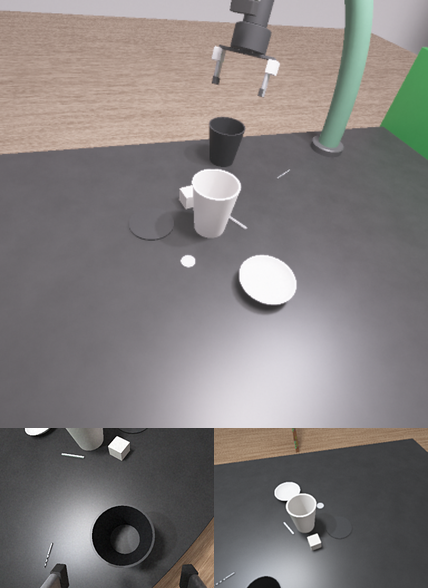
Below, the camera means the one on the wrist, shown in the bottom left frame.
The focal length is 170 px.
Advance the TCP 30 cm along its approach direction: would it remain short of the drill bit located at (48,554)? no
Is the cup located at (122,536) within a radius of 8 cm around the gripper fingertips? no
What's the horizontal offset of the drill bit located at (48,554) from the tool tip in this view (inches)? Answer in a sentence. To line the gripper up with the drill bit located at (48,554), it needs to move 6.0 in to the left.
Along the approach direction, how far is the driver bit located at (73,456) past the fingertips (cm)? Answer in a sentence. The driver bit located at (73,456) lies ahead of the gripper tips, along the gripper axis, by 23.9 cm.
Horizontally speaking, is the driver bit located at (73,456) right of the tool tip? no
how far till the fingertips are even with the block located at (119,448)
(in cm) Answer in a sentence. In the gripper's forward direction, the gap from the tips to the block located at (119,448) measures 20.7 cm.
